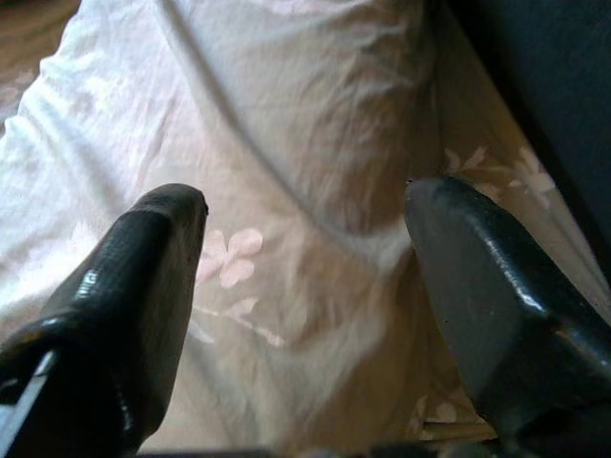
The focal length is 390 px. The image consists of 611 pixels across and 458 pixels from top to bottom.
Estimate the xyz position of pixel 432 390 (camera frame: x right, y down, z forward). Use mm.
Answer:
(93, 119, 276)

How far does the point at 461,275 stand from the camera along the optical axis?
7.4cm

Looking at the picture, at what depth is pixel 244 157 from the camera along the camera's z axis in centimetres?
23.3

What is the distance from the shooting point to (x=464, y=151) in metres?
0.346

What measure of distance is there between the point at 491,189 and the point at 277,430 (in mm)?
267

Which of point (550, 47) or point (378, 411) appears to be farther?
point (550, 47)

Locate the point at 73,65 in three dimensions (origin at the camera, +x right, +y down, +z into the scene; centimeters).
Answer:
(-19.7, -13.8, 32.5)

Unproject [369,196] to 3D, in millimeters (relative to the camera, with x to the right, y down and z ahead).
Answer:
(38, -18, 225)

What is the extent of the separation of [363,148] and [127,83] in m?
0.191

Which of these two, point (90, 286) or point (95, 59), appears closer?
point (90, 286)

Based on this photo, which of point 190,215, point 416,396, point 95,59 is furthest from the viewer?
point 95,59

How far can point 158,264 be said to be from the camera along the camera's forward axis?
0.214ft

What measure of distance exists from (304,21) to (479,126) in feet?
0.625

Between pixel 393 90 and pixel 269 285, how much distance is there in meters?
0.155

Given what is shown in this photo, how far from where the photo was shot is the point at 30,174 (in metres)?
0.279

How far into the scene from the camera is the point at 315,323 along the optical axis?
0.616 ft

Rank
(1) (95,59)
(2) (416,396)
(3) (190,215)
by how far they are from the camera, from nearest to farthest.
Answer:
(3) (190,215) → (2) (416,396) → (1) (95,59)

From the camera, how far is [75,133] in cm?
28.5

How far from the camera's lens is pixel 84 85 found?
0.308m

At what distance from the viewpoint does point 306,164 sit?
22.4 cm

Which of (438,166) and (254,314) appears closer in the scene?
(254,314)

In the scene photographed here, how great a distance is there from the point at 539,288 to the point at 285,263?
0.490ft

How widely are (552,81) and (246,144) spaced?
23.1 centimetres
